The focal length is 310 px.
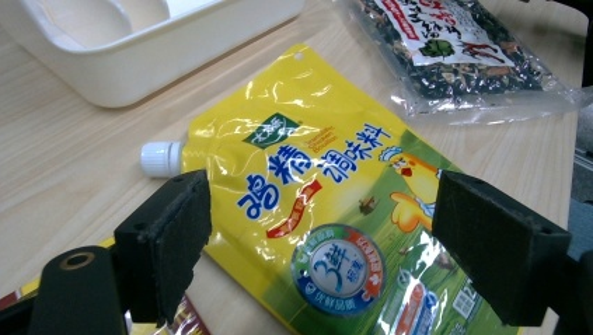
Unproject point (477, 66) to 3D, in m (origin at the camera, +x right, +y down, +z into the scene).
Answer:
(0.156, -0.087, 0.261)

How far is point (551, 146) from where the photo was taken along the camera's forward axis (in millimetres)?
234

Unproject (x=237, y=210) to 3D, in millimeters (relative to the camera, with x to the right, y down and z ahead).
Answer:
(-30, 22, 156)

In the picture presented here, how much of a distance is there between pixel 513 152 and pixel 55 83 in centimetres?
33.5

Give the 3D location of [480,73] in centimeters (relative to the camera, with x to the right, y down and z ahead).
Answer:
(15.5, -8.0, 25.6)

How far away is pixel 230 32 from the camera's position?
23.2 cm

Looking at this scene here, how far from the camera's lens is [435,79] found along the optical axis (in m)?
0.245

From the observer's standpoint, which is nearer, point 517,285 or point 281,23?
point 517,285

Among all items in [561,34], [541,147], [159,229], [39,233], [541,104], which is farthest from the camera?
[561,34]

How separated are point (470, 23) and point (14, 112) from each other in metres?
0.390

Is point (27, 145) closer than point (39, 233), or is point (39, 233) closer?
point (39, 233)

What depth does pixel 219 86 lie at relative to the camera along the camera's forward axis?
0.754 ft

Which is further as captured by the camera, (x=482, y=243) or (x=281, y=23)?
(x=281, y=23)

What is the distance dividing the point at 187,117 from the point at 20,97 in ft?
0.359

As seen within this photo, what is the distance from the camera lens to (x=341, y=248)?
14.4cm

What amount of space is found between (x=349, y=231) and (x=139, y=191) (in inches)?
4.65

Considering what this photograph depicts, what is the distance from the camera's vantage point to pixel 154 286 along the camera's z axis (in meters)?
0.062

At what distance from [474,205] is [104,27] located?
0.279 meters

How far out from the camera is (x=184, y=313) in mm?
132

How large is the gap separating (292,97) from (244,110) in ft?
0.113

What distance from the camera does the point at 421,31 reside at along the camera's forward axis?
285mm

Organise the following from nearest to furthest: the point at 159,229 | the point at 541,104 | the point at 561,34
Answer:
the point at 159,229
the point at 541,104
the point at 561,34

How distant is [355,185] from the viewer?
16.2cm
